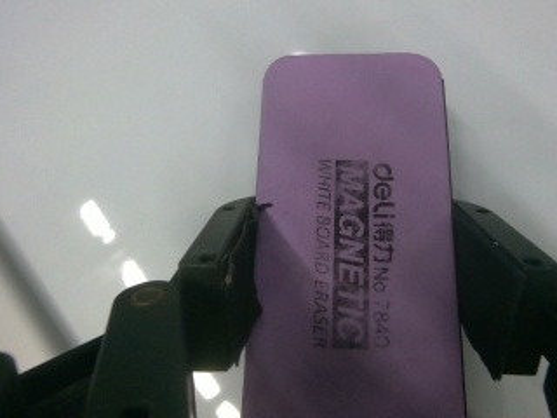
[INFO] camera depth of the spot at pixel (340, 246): 81mm
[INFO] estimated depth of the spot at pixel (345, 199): 83mm
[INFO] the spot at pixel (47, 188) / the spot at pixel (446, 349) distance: 136mm
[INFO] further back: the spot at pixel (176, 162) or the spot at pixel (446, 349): the spot at pixel (176, 162)
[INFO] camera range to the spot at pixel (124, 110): 142mm
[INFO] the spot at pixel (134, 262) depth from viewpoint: 127mm
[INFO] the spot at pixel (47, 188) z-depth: 138mm
